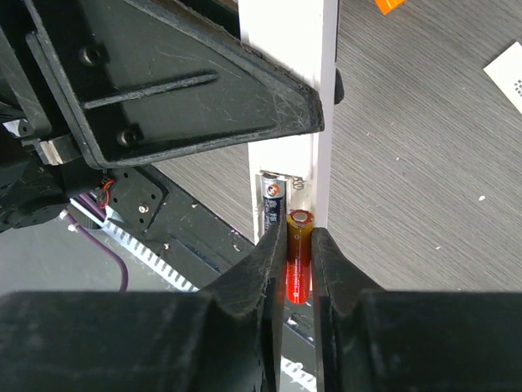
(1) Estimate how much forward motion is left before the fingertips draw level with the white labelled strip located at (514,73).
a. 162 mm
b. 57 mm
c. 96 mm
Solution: a.
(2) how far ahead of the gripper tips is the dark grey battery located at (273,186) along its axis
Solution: 14 mm
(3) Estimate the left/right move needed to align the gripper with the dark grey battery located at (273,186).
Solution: left 10 mm
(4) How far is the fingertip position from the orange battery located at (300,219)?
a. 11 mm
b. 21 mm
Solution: a.
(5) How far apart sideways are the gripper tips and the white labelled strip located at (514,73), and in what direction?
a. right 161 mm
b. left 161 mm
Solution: a.
